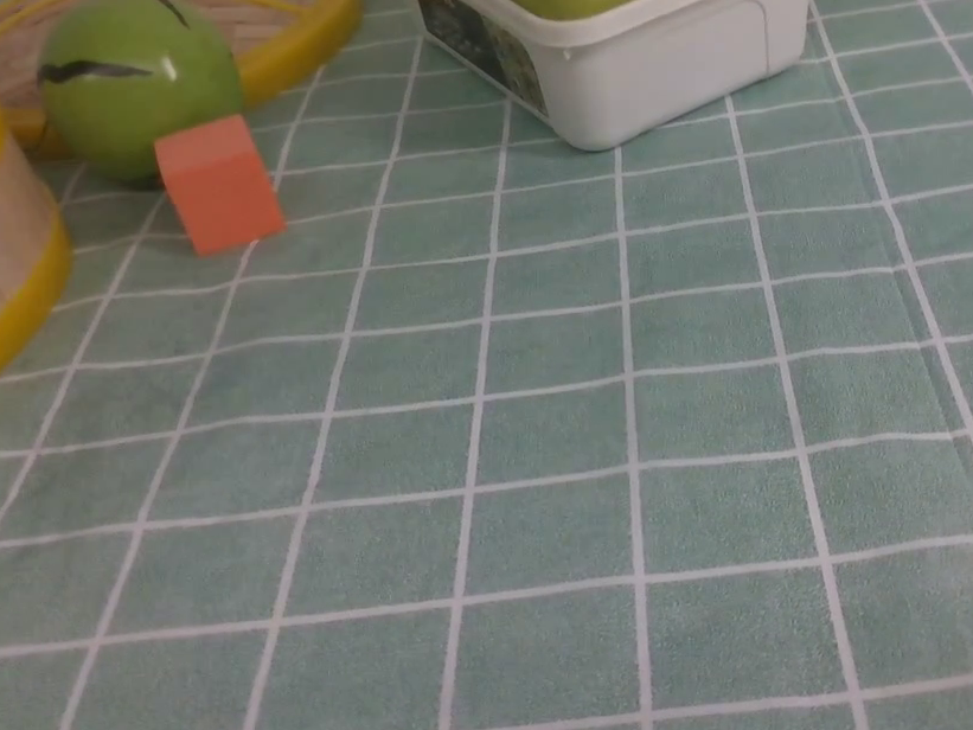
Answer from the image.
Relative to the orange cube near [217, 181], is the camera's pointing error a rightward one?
Yes.
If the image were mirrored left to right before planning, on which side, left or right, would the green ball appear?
Right.
